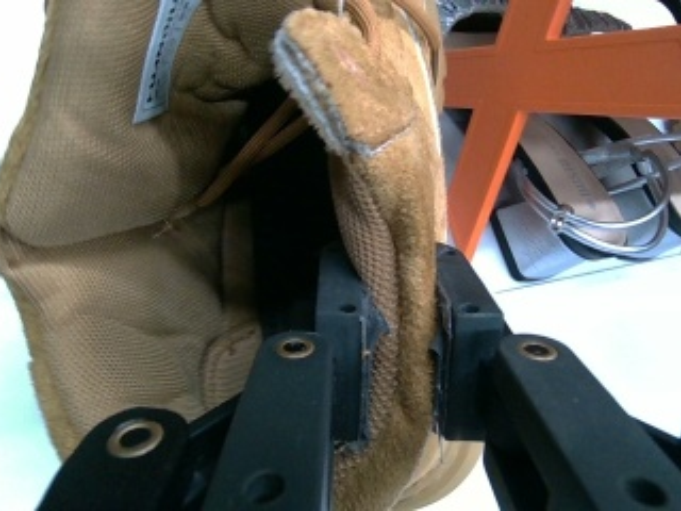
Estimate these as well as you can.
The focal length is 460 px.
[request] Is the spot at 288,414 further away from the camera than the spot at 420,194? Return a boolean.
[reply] false
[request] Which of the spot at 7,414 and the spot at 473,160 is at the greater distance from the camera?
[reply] the spot at 473,160
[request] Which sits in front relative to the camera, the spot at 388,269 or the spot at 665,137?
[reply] I'd say the spot at 388,269.
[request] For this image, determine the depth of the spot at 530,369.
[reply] The spot at 530,369 sits about 68mm away.
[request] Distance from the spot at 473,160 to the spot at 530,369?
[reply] The distance is about 202mm.
